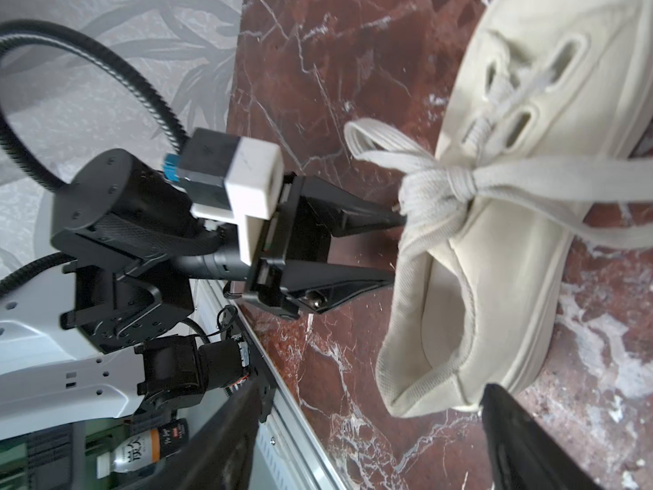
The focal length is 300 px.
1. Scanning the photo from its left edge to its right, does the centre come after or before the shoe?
Before.
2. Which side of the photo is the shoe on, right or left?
Right.
